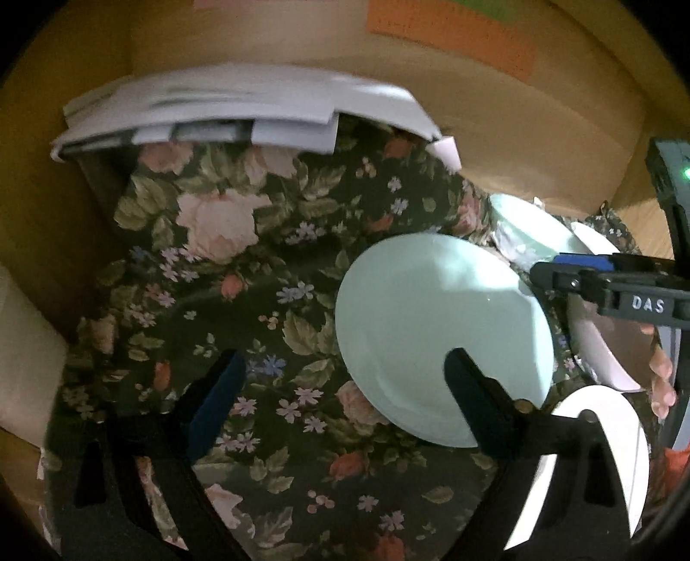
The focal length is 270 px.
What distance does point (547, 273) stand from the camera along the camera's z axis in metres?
0.145

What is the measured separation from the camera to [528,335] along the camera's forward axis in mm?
184

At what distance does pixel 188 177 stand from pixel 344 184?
9.9 cm

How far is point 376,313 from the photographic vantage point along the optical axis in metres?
0.194

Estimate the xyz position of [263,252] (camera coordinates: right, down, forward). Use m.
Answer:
(-0.058, -0.018, 0.183)

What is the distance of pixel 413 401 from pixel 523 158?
1.115 ft

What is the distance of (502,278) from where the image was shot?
0.221m

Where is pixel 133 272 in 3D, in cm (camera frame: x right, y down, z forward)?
(-15.7, -0.4, 15.1)

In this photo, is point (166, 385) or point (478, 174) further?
point (478, 174)

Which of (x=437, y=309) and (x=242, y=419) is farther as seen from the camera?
(x=437, y=309)

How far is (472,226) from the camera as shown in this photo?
26.3 centimetres

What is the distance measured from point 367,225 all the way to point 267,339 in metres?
0.110

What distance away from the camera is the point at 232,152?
13.0 cm

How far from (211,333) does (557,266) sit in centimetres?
24.1

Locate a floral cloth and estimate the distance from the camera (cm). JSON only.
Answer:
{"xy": [258, 276], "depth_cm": 19.8}

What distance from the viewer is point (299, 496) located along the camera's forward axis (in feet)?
0.346

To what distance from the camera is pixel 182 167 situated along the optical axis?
124 mm
